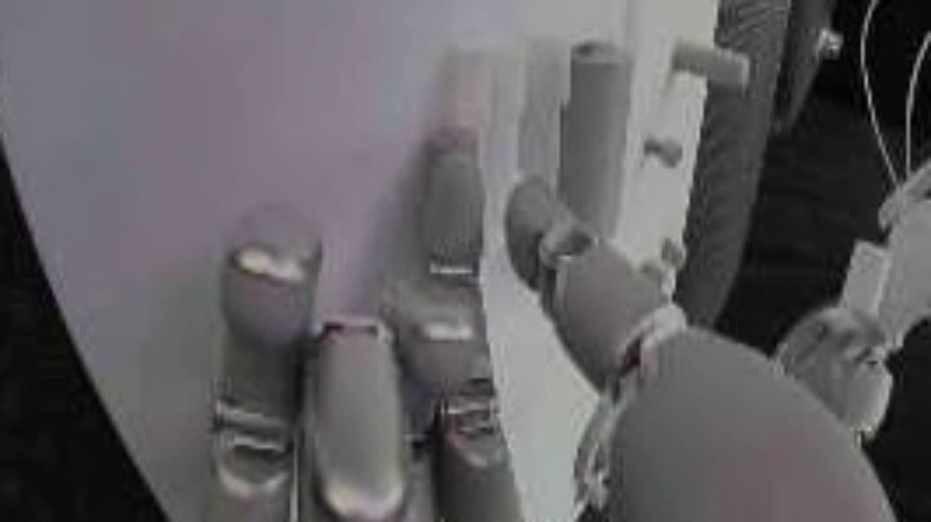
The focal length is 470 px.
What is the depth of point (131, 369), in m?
0.082
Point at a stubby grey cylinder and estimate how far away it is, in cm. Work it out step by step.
Location: (596, 113)
Edge pixels: (560, 134), (623, 139)
Size in the image = √((623 - 560)² + (139 - 134)²) = 63 px
Real size ≈ 2.3 cm
Depth = focal length · real size / size in the image = 470 · 2.3 / 63 = 17.2 cm
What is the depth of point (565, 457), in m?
0.316
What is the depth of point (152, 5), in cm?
6.6
